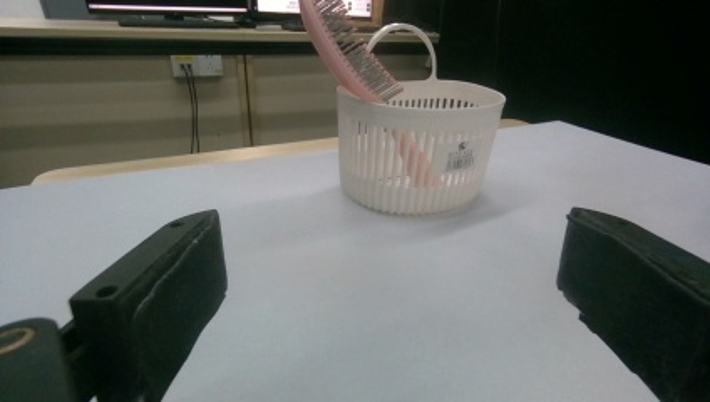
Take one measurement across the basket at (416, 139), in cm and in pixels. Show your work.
Physical size ≈ 14.2 cm
Opposite edges: (339, 102), (492, 145)
Apparent size = √((492 - 339)² + (145 - 102)²) = 159 px
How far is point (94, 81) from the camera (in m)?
1.189
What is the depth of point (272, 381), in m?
0.180
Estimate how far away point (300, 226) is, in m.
0.308
